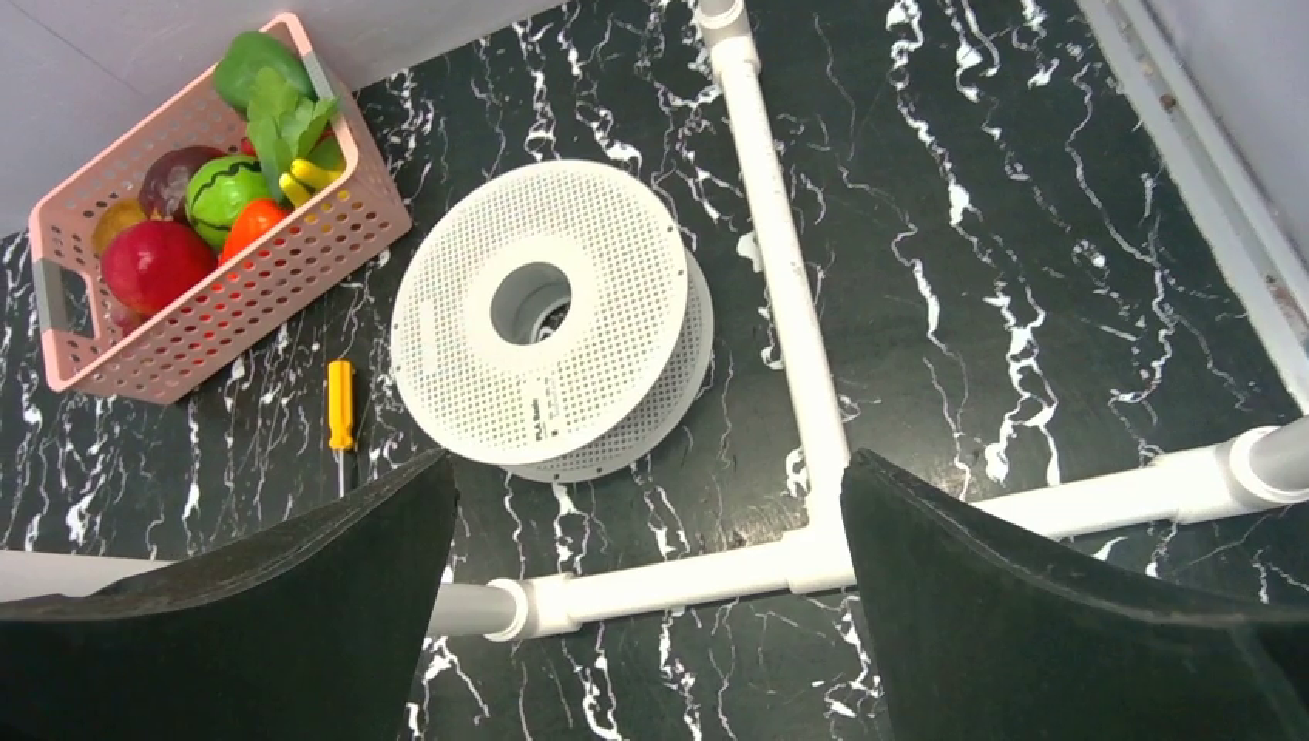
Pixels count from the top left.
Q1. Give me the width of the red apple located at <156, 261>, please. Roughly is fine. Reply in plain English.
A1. 0.07 metres, roughly.

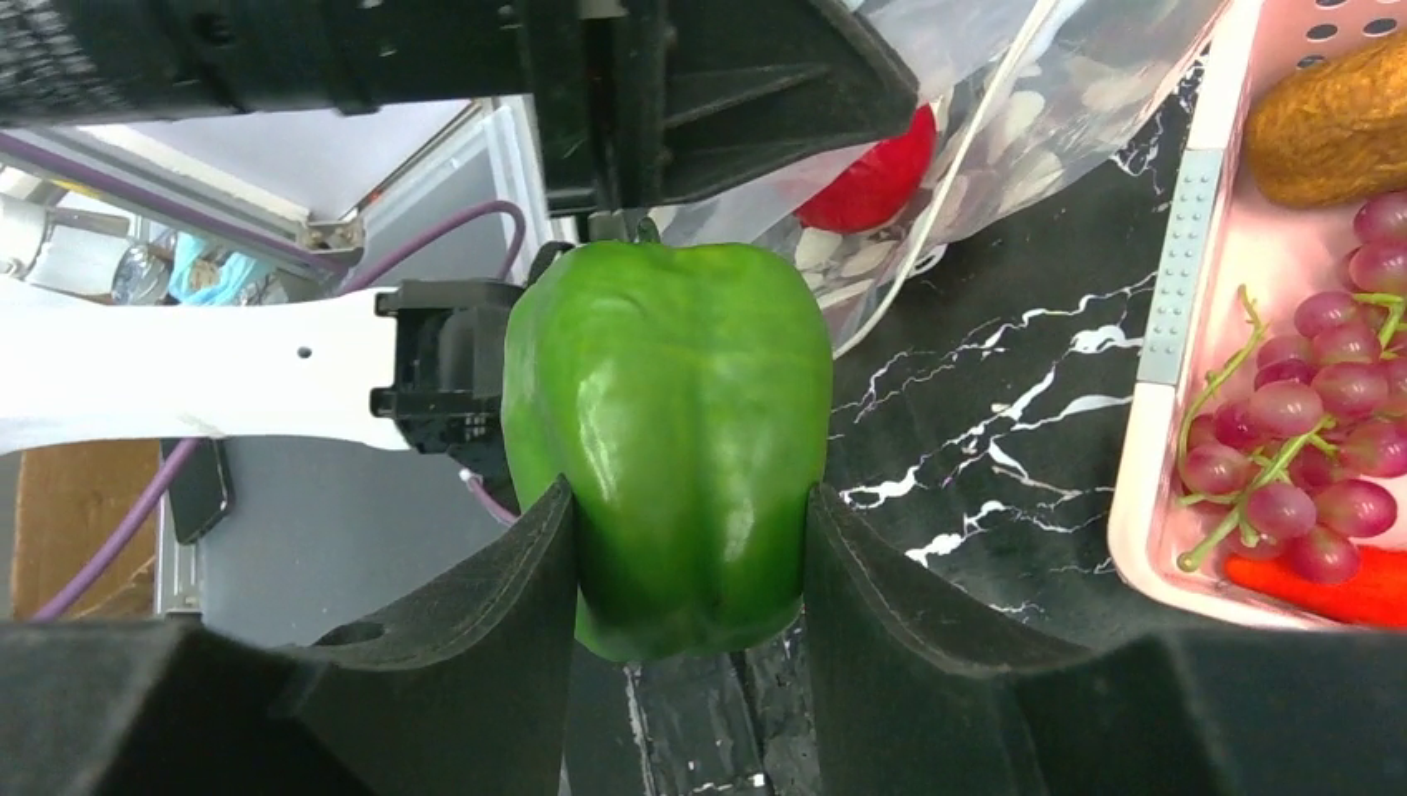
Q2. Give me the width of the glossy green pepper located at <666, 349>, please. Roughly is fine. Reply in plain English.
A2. 0.07 metres, roughly.

